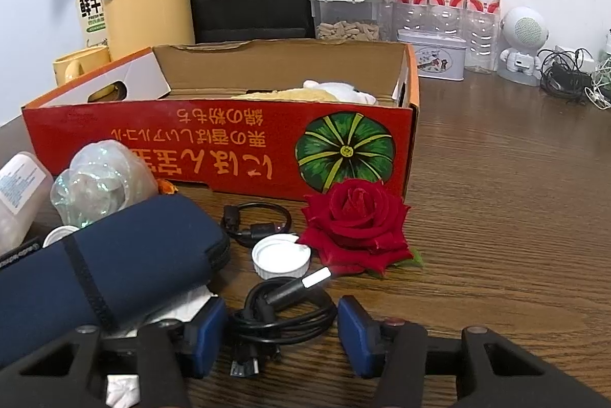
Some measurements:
the spot where the red fabric rose at column 353, row 223 is: what camera-relative move (left/right, up/down, forward/back) gets the soft navy pouch at column 112, row 272 there?
Answer: right 10.6cm / up 2.0cm / forward 3.2cm
In the robot's view, is the red fabric rose at column 353, row 223 narrower than 3cm? Return a boolean.
Answer: false
To head to the cardboard box at column 248, row 147, should the red fabric rose at column 353, row 223 move down or up in the image?
Answer: up
To end up at the red fabric rose at column 353, row 223, should the cardboard box at column 248, row 147 be nudged left or right?
Answer: right
The cardboard box at column 248, row 147 is fixed in place. Closer to the camera or farther from it: which way does the soft navy pouch at column 112, row 272 have to go to reach it?
Answer: farther
